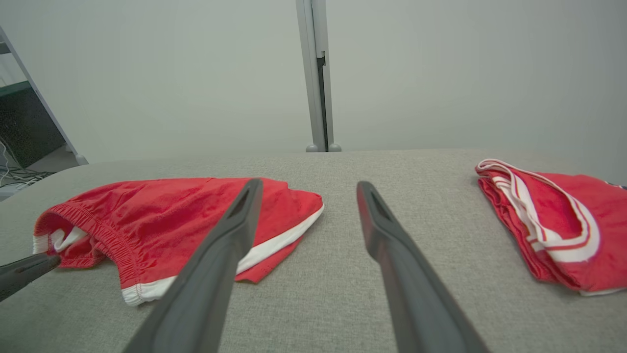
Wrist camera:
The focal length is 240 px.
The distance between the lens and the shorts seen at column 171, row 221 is twenty-three centimetres.
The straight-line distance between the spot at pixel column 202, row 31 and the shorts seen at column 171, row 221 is sixty centimetres.
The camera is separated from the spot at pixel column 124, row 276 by twenty-one centimetres.
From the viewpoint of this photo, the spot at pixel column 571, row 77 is fifty-four centimetres away.
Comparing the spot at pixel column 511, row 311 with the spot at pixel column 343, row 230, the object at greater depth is the spot at pixel column 343, row 230.
